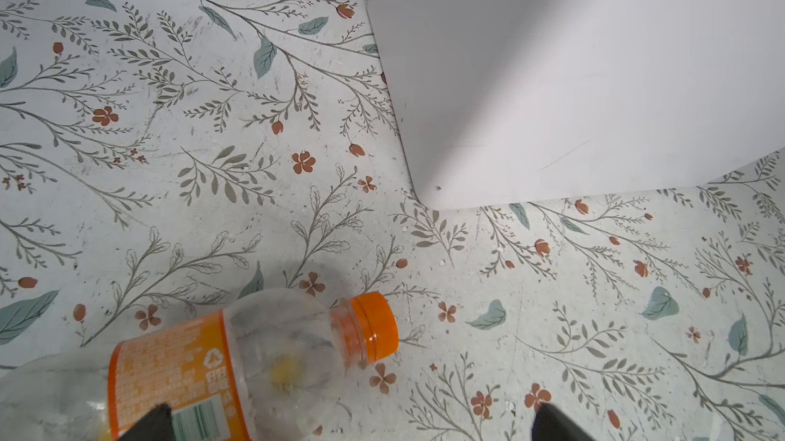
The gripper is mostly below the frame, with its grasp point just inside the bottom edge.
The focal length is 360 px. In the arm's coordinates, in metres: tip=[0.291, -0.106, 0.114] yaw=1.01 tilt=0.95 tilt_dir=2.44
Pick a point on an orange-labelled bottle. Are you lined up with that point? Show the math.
Orange-labelled bottle: pixel (192, 388)
Going straight down, the gripper lands at: (318, 426)
Error right in the picture ≈ -0.048 m
Error up in the picture ≈ 0.012 m
Picture right, in the arm's axes = (cos(yaw), sin(yaw)) = (cos(1.01), sin(1.01)) = (0.532, 0.847)
Picture up, in the arm's axes = (-sin(yaw), cos(yaw)) = (-0.847, 0.532)
Move = error right × picture right + error up × picture up = -0.048 × (0.532, 0.847) + 0.012 × (-0.847, 0.532) = (-0.036, -0.034) m
Goal = tip + move = (0.291, -0.106) + (-0.036, -0.034) = (0.255, -0.140) m
Length of the move = √((-0.036)² + (-0.034)²) = 0.050 m
Lined up (within 0.02 m)? 0.050 ≥ 0.02, so no
